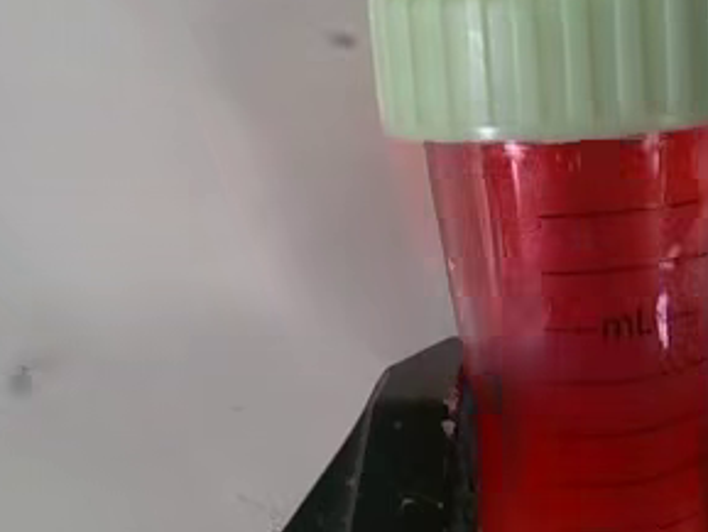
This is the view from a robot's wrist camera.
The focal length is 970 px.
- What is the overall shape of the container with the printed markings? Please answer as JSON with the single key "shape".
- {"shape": "cylindrical"}
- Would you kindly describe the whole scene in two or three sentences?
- A clear tube that looks bright red inside stands on the right side of the view, with a pale green ridged cap and dark measuring lines marked "mL". A black, angular piece, probably a gripper finger, is next to it at the bottom. The background is a plain greyish-white surface with a few dark specks.
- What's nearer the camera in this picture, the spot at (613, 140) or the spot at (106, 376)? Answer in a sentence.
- In the comparison between the spot at (613, 140) and the spot at (106, 376), the closer to the camera is the spot at (613, 140).
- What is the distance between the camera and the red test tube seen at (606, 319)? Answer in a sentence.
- In this image, the depth of the red test tube seen at (606, 319) is roughly 0.081 m.
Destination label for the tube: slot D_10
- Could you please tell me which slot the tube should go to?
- Slot D_10
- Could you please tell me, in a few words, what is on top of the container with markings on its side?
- A pale green ridged cap
